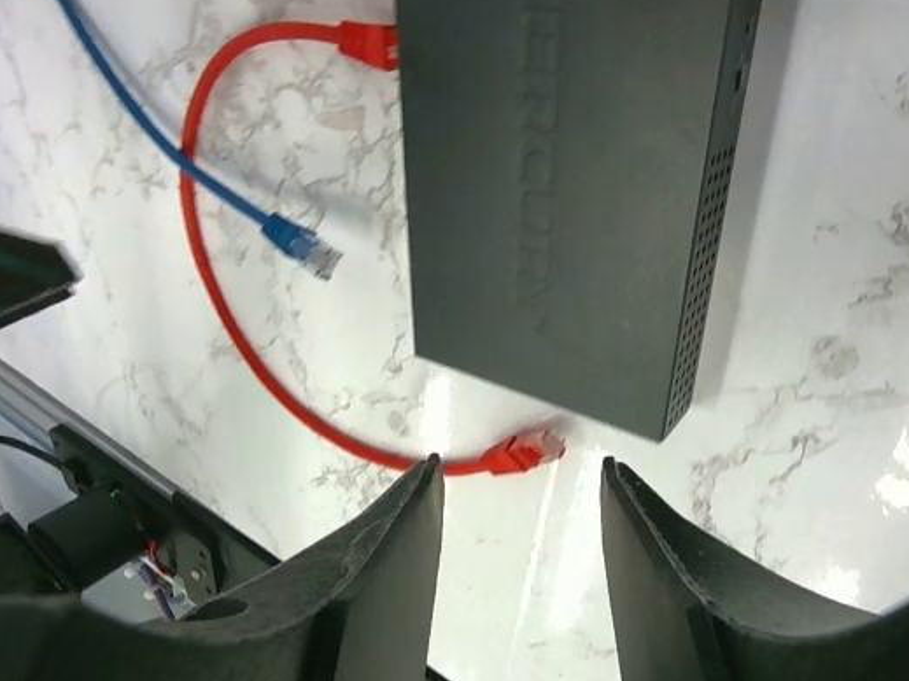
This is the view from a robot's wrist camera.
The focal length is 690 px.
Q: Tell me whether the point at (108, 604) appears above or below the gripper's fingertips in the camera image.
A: Below
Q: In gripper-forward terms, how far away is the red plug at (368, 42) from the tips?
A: 14.4 cm
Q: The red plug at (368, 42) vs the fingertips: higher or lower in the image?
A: Higher
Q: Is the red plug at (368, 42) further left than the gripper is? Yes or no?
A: Yes
